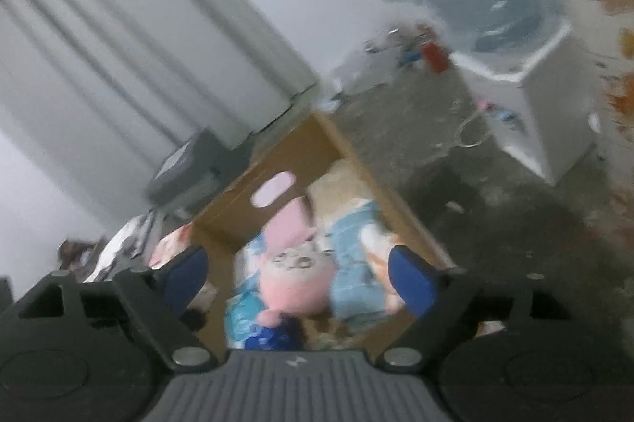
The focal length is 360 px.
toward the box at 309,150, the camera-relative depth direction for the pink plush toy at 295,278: farther
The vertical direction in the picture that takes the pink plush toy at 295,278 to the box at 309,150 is up.
